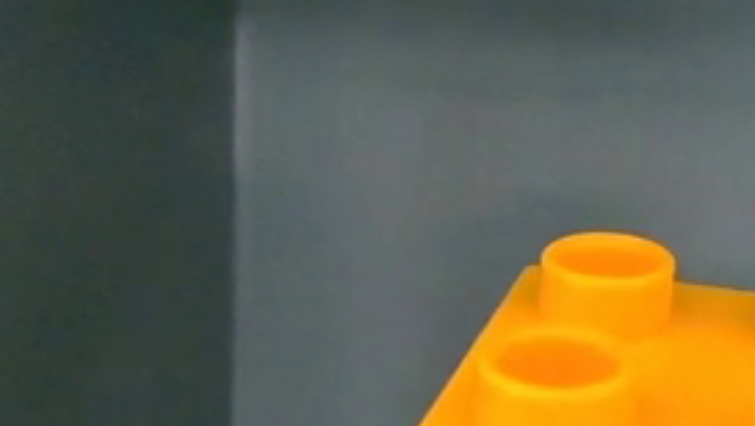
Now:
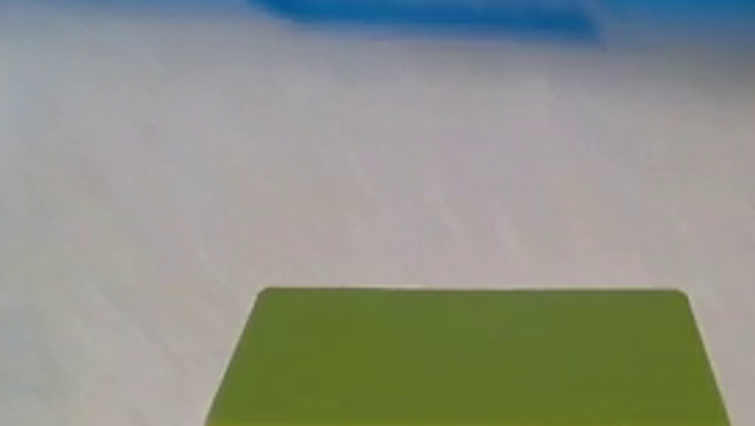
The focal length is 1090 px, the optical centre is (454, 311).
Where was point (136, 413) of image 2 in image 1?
out of view
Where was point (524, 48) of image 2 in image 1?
out of view
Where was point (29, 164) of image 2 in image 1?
out of view
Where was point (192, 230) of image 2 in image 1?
out of view
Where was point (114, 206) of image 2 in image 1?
out of view
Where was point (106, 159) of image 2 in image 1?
out of view
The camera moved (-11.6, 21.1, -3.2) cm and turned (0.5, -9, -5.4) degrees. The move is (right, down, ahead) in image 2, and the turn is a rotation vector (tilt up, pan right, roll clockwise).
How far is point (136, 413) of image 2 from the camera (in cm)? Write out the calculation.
In image 1: out of view, so can't triangulate
Depth ≈ 27.3 cm
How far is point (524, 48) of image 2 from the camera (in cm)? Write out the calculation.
In image 1: out of view, so can't triangulate
Depth ≈ 24.6 cm
